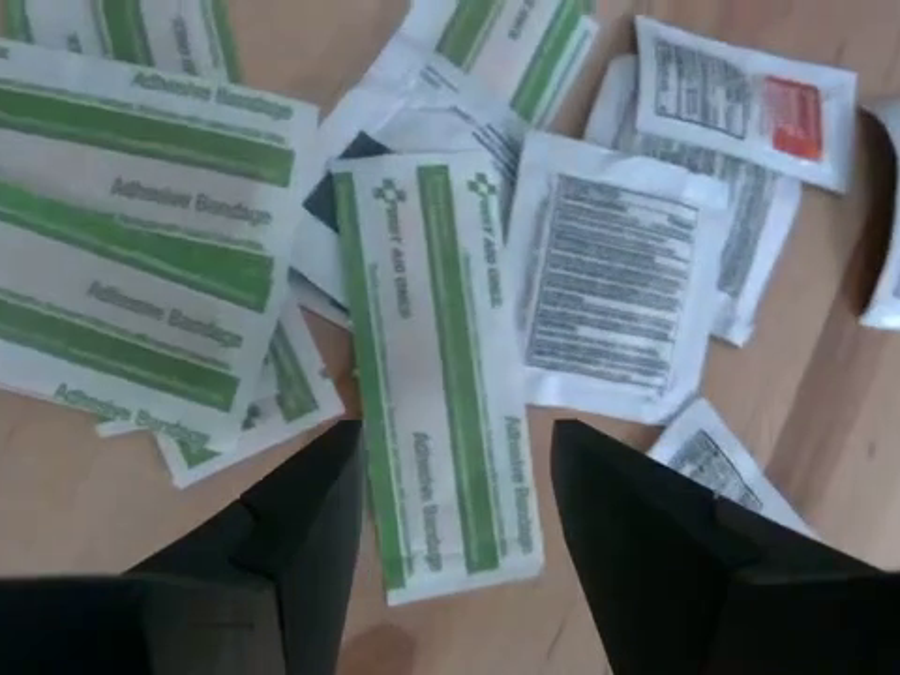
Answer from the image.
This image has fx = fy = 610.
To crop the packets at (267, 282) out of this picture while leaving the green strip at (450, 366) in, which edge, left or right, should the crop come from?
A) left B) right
A)
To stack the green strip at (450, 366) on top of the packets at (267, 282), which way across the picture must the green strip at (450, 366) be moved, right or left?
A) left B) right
A)
